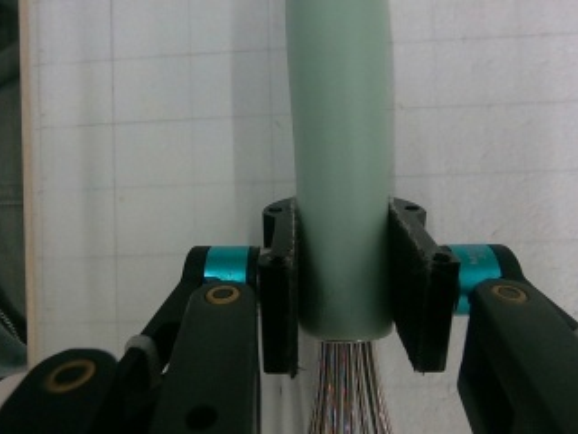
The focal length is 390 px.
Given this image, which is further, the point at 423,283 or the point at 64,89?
the point at 64,89

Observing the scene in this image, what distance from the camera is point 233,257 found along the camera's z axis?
81mm

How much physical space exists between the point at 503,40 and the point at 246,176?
3.28 inches

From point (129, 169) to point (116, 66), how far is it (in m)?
0.032

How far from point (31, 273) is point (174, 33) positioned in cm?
8.4

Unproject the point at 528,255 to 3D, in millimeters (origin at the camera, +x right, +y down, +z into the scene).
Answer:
(67, 11, 108)

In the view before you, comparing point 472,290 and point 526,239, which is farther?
point 526,239

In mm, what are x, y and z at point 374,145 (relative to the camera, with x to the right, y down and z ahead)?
(19, -16, 86)

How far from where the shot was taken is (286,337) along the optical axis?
7.3 centimetres

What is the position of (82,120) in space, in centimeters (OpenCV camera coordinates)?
(-6.3, -2.9, 12.0)

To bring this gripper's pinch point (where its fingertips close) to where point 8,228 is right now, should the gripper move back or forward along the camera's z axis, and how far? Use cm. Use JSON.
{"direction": "forward", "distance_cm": 9.6}

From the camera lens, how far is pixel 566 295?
0.352 ft

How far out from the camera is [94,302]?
0.390 ft

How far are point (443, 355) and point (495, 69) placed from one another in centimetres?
8.3

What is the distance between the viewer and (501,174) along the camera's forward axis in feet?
0.358

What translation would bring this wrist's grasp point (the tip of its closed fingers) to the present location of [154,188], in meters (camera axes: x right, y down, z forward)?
(-0.052, -0.015, 0.006)

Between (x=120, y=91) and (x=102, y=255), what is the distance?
5.0 centimetres

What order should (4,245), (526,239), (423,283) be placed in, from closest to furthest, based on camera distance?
1. (423,283)
2. (526,239)
3. (4,245)

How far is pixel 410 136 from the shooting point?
11.2cm

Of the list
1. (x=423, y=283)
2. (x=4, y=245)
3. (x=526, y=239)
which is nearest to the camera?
(x=423, y=283)

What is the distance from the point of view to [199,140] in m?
0.117

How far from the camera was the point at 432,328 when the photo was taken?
0.232 ft

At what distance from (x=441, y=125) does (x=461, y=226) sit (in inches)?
1.16

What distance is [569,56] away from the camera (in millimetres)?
108

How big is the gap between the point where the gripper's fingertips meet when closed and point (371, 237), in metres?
0.027

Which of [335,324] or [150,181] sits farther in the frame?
[150,181]

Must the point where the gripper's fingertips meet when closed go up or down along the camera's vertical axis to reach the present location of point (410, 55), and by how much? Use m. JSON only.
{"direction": "up", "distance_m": 0.053}
